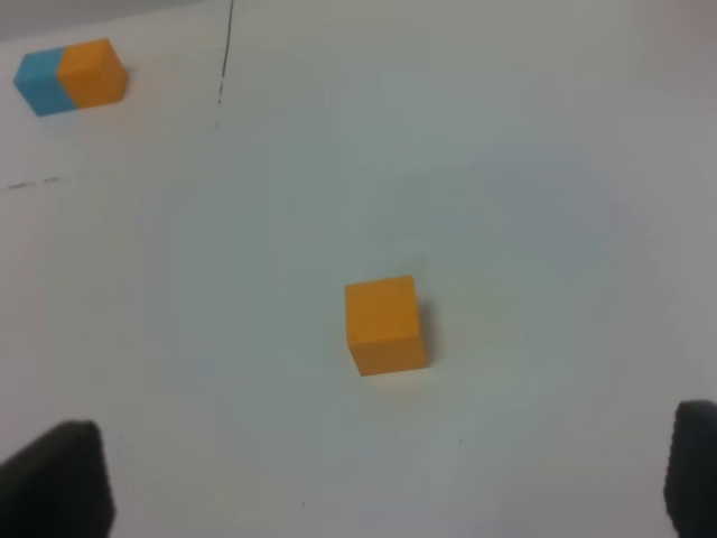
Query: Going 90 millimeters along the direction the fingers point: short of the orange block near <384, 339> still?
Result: Yes.
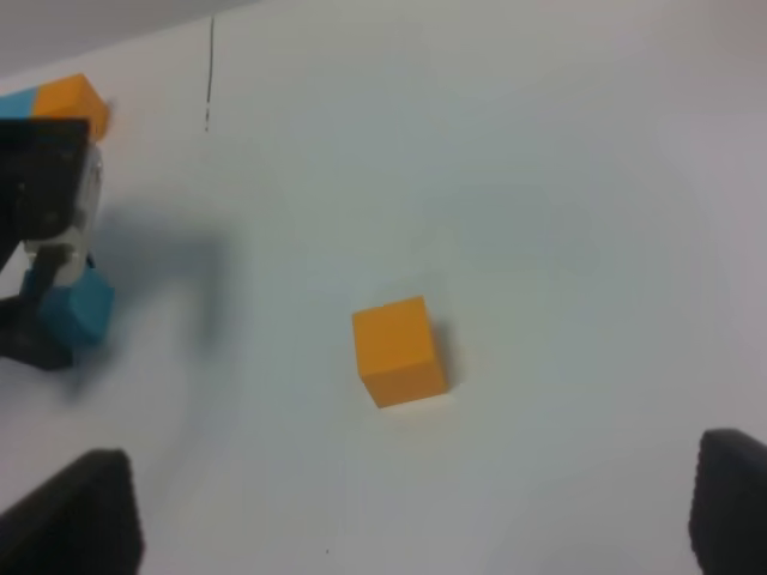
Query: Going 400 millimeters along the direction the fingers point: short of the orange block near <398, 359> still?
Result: No.
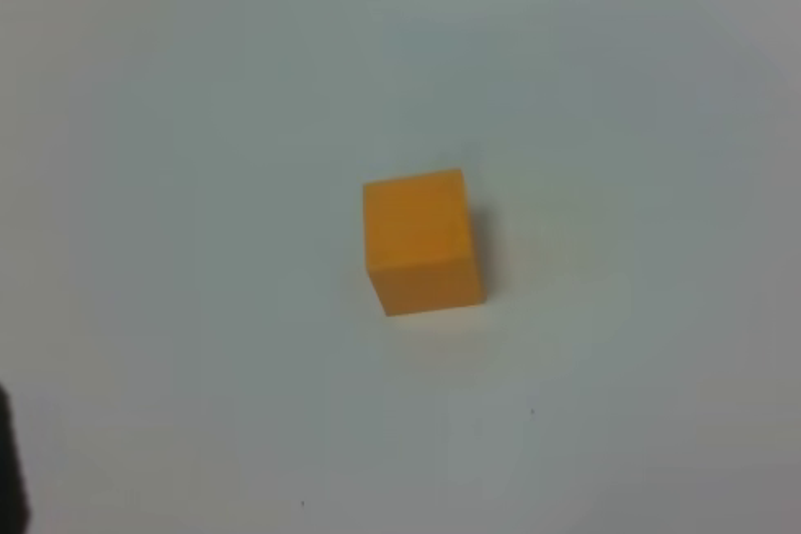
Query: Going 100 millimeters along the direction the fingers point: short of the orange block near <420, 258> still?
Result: Yes.
